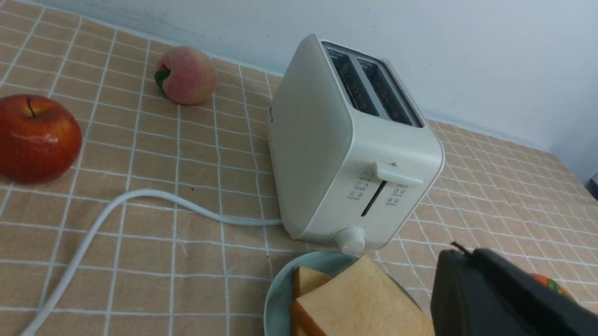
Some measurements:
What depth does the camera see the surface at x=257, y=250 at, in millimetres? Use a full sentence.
The camera is separated from the surface at x=257, y=250 by 430 millimetres.
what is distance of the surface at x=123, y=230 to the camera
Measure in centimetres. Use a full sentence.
In this image, the depth of the surface at x=123, y=230 is roughly 38.4 centimetres.
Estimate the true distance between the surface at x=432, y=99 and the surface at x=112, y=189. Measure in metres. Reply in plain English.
Straight-line distance, the surface at x=432, y=99 to the surface at x=112, y=189: 0.672 metres.
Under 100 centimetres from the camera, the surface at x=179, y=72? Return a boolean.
true
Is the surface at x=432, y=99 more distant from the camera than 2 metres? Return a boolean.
false
